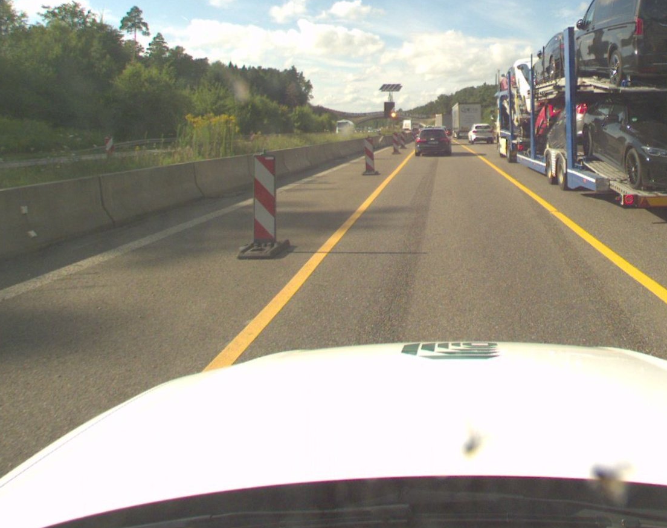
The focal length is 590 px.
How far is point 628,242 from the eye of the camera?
6935 millimetres

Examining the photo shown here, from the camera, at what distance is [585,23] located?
10.8 m

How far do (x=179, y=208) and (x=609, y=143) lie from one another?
8.67 metres

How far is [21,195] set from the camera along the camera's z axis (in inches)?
336

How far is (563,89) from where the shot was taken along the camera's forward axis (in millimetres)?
12188

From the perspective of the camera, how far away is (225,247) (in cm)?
808

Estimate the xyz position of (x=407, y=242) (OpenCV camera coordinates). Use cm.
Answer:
(100, -26, 770)

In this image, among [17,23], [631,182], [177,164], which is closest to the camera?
[631,182]

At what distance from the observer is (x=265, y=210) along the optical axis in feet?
25.0

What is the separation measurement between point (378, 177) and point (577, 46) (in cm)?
824

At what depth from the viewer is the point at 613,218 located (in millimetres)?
8677

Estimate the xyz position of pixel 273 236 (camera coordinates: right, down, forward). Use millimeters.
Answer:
(-680, -369, 7706)

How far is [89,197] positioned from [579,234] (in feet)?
24.3

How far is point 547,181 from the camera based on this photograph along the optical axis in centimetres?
1460

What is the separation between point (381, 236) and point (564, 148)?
762 centimetres

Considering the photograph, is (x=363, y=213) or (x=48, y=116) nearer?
(x=363, y=213)

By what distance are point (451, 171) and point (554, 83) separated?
606cm

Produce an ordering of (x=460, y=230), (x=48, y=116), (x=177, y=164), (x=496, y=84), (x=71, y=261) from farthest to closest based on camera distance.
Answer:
1. (x=48, y=116)
2. (x=496, y=84)
3. (x=177, y=164)
4. (x=460, y=230)
5. (x=71, y=261)

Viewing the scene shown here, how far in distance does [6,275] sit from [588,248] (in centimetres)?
664

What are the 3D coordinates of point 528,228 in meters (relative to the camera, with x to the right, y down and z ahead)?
(2.83, -0.44, 8.18)

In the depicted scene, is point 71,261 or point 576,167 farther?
point 576,167

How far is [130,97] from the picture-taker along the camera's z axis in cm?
5294

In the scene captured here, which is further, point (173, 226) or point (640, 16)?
point (173, 226)
